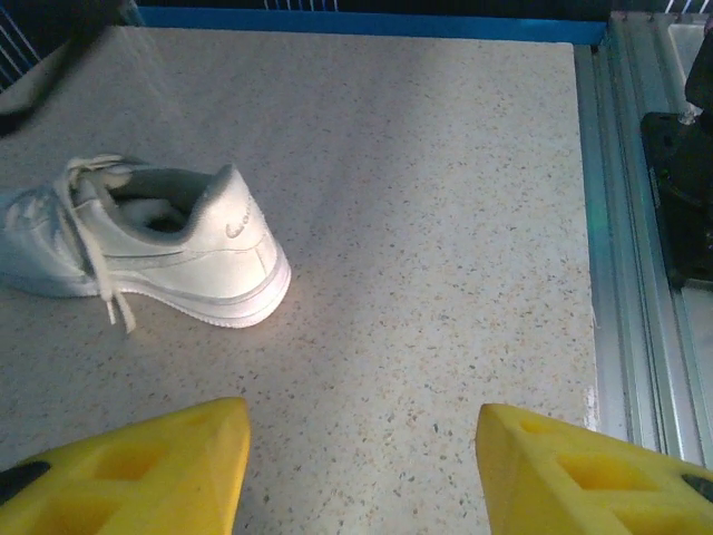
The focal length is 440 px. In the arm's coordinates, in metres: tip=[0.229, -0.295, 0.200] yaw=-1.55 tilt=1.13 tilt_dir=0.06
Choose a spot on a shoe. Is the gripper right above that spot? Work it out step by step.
Shoe: pixel (178, 251)
Going straight down, the gripper lands at: (391, 533)
Offset right in the image ≈ -0.118 m
Offset up in the image ≈ 0.134 m
Image right, in the arm's axes = (cos(yaw), sin(yaw)) = (cos(-1.55), sin(-1.55)) = (0.021, -1.000)
Image up, in the arm's axes = (-sin(yaw), cos(yaw)) = (1.000, 0.021)
Move = offset right * image right + offset up * image up = -0.118 * (0.021, -1.000) + 0.134 * (1.000, 0.021) = (0.132, 0.121) m
New position = tip + move = (0.229, -0.295) + (0.132, 0.121) = (0.361, -0.174) m
Length of the move = sqrt(0.132^2 + 0.121^2) = 0.179 m
Lined up (within 0.02 m)? 0.179 >= 0.02, so no
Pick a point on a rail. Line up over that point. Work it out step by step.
Rail: pixel (635, 278)
Going straight down, the gripper lands at: (391, 533)
Offset right in the image ≈ 0.190 m
Offset up in the image ≈ 0.165 m
Image right, in the arm's axes = (cos(yaw), sin(yaw)) = (cos(-1.55), sin(-1.55)) = (0.021, -1.000)
Image up, in the arm's axes = (-sin(yaw), cos(yaw)) = (1.000, 0.021)
Move = offset right * image right + offset up * image up = 0.190 * (0.021, -1.000) + 0.165 * (1.000, 0.021) = (0.169, -0.187) m
New position = tip + move = (0.229, -0.295) + (0.169, -0.187) = (0.398, -0.482) m
Length of the move = sqrt(0.169^2 + (-0.187)^2) = 0.252 m
Lined up already (within 0.02 m)? 0.252 >= 0.02, so no
